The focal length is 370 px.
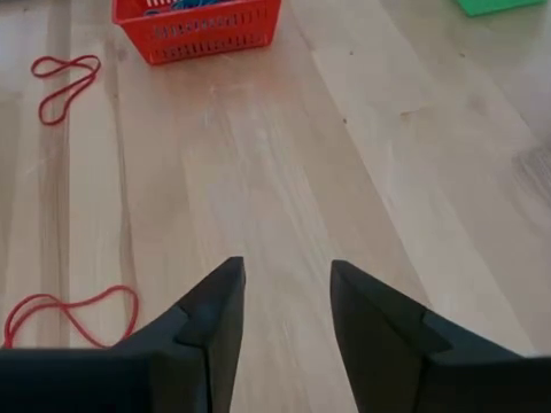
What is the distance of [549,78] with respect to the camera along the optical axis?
33.7 centimetres

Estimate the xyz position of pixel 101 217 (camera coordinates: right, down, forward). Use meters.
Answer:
(-0.134, 0.008, 0.279)

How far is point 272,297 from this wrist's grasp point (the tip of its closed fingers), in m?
0.14

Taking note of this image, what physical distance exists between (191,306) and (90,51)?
0.39m

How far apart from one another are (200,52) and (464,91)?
243mm

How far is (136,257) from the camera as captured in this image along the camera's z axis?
262 millimetres

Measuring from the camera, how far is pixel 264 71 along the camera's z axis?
1.153 ft

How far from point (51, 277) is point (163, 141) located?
137 mm

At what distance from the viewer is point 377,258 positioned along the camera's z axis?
25.9 centimetres

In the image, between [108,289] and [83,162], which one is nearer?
[108,289]

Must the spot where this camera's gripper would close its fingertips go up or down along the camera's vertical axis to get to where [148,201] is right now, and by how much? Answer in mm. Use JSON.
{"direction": "up", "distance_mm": 23}

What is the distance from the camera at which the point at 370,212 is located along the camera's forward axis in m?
0.28

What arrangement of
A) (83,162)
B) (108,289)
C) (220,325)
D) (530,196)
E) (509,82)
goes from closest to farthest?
(220,325) → (108,289) → (530,196) → (83,162) → (509,82)

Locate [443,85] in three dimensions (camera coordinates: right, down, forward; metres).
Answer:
(0.148, -0.107, 0.336)

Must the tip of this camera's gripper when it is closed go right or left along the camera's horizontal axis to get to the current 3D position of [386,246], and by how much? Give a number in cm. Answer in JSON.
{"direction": "right", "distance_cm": 7.2}

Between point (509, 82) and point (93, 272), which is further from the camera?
point (509, 82)

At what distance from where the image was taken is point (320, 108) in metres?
0.33

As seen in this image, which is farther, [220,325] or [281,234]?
[281,234]

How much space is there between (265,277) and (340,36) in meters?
0.26

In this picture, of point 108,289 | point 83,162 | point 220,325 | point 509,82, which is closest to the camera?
point 220,325

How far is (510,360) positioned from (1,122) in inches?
16.23

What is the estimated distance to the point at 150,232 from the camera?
0.891 ft

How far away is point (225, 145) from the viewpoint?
0.31 meters

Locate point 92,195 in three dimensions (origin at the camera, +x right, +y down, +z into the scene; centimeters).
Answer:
(-14.6, -0.9, 28.8)

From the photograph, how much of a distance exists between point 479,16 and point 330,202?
0.27 metres

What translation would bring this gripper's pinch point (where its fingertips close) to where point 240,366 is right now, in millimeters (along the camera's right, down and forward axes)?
(-26, 79, 117)

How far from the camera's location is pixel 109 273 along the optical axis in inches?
10.10
